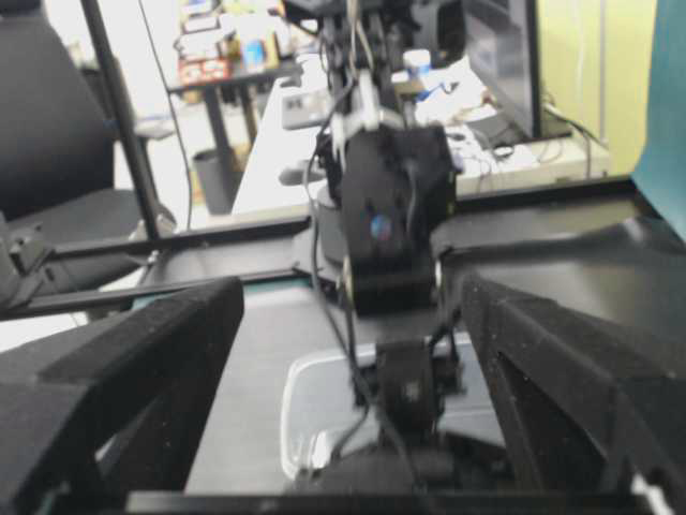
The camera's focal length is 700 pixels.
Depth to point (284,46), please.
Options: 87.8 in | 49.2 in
87.8 in
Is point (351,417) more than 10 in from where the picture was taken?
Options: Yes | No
Yes
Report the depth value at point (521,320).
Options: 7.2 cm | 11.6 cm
11.6 cm
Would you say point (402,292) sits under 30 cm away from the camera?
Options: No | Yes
No
